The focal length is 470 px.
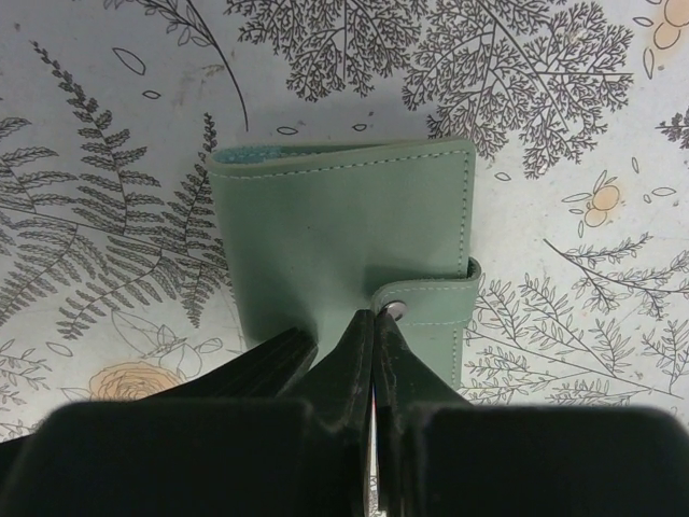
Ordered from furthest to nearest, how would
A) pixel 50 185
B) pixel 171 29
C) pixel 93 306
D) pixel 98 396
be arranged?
1. pixel 98 396
2. pixel 93 306
3. pixel 50 185
4. pixel 171 29

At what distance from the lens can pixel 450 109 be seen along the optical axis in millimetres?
137

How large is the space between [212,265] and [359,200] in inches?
2.22

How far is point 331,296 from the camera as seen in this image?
0.16m

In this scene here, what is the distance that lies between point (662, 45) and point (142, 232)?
0.17 meters

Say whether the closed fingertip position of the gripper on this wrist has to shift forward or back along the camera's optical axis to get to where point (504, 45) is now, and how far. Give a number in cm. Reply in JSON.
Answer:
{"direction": "back", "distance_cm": 2.0}

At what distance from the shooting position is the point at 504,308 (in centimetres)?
18.1

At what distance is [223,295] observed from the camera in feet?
0.55

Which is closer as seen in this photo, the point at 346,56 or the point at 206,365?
the point at 346,56

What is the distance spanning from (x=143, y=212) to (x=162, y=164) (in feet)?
0.06

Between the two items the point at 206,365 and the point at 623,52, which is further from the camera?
the point at 206,365

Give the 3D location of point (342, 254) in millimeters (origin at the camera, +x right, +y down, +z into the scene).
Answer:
(0, -1, 149)

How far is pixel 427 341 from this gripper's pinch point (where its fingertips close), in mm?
34

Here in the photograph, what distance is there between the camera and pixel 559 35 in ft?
0.42

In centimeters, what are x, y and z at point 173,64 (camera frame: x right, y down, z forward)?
(-4.5, -5.1, 12.6)

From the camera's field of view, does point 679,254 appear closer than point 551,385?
Yes

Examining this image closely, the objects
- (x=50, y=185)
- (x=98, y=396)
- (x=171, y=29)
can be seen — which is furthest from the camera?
(x=98, y=396)

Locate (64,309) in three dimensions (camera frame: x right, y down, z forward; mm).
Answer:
(-96, 18, 166)

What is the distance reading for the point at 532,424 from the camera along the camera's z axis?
3.1cm

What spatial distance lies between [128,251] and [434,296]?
101mm

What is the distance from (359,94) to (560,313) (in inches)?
4.77

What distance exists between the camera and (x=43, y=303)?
16.4 cm

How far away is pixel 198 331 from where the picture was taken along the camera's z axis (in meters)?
0.17

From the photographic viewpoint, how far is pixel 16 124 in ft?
0.43

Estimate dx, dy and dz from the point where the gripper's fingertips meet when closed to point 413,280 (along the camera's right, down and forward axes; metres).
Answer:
(0.013, -0.013, 0.004)

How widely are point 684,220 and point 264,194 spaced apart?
0.15 metres

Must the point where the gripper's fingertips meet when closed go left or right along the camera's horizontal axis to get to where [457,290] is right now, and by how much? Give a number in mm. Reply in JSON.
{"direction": "right", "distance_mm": 28}
